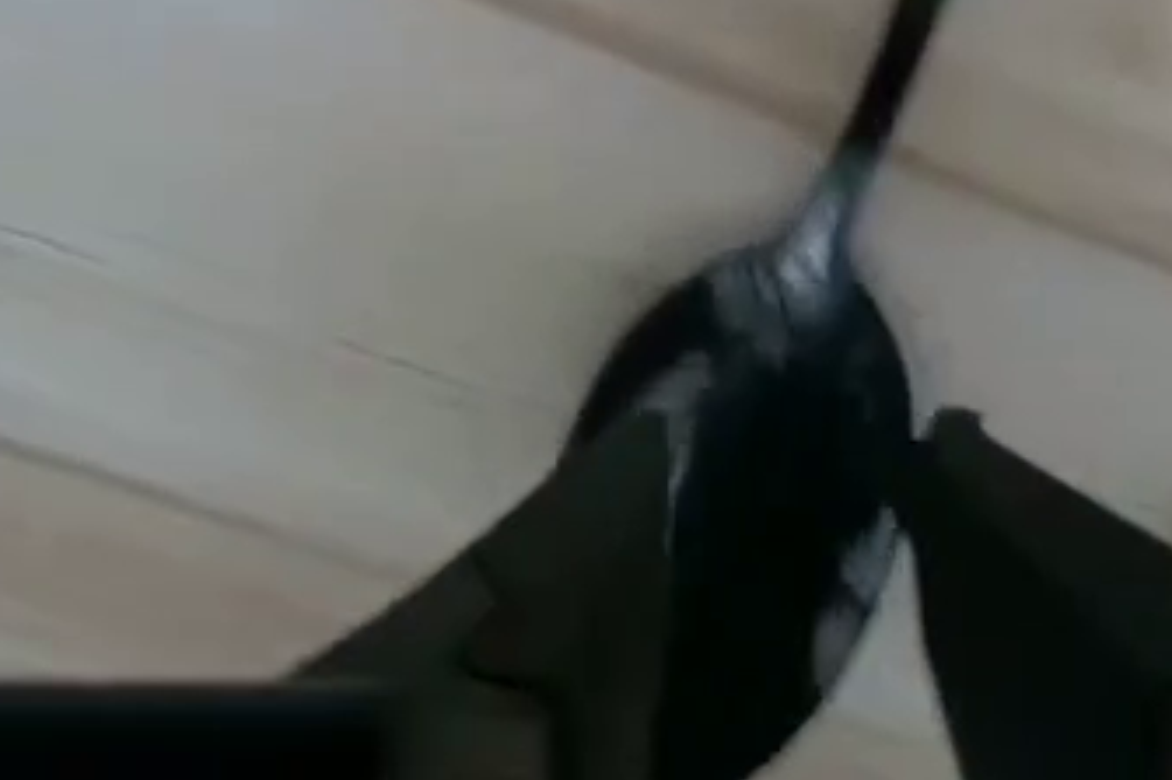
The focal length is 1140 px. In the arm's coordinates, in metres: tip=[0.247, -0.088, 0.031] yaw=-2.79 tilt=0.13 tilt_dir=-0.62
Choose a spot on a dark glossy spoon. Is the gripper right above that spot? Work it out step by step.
Dark glossy spoon: pixel (781, 421)
Spot straight below the gripper: (777, 370)
Offset right in the picture ≈ 0.001 m
Offset up in the picture ≈ -0.007 m
Picture right, in the arm's axes = (cos(yaw), sin(yaw)) = (cos(-2.79), sin(-2.79)) = (-0.939, -0.344)
Picture up, in the arm's axes = (-sin(yaw), cos(yaw)) = (0.344, -0.939)
Move = offset right × picture right + offset up × picture up = 0.001 × (-0.939, -0.344) + (-0.007) × (0.344, -0.939) = (-0.003, 0.006) m
New position = tip + move = (0.247, -0.088) + (-0.003, 0.006) = (0.244, -0.082) m
Length of the move = √((-0.003)² + 0.006²) = 0.007 m
Lined up (within 0.02 m)? 0.007 < 0.02, so yes
